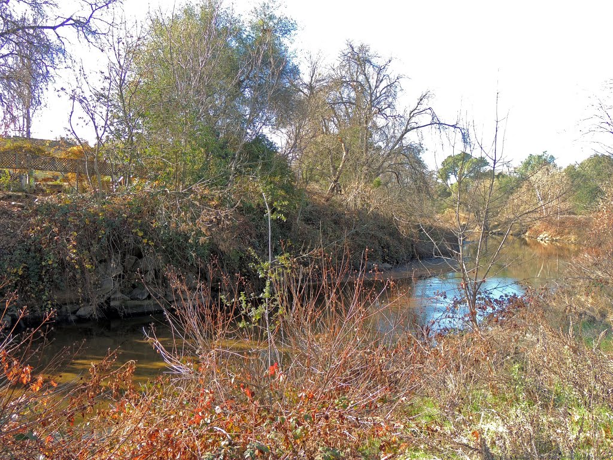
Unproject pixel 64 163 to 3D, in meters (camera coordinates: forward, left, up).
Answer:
(14.56, 7.36, 2.03)

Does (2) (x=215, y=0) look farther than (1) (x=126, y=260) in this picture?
Yes

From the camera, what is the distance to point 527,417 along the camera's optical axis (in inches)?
135

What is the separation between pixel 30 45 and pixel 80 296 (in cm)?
747

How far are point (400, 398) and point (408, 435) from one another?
62cm

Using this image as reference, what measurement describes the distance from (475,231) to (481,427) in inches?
186

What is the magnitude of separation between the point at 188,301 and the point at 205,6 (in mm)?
15559

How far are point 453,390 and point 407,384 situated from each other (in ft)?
1.47

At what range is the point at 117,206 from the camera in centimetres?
1259

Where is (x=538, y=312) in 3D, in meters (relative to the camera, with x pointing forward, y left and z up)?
(7.55, -3.66, -1.30)

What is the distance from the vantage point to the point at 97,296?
1146 centimetres

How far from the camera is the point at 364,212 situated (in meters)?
21.2

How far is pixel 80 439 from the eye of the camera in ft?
10.9

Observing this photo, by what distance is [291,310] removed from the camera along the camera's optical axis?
5.37 m

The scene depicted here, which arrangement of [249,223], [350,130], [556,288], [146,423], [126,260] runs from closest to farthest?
[146,423] → [556,288] → [126,260] → [249,223] → [350,130]

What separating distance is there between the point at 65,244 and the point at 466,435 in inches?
403

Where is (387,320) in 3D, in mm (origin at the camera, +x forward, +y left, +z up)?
(6031, -1023, -1144)

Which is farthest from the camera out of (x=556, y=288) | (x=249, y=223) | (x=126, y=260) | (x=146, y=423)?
(x=249, y=223)

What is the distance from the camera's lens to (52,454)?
291 centimetres

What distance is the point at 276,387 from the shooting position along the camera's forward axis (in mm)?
4172

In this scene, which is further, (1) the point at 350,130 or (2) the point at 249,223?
(1) the point at 350,130

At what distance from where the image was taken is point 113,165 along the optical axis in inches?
538

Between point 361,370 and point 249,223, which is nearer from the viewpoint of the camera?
point 361,370
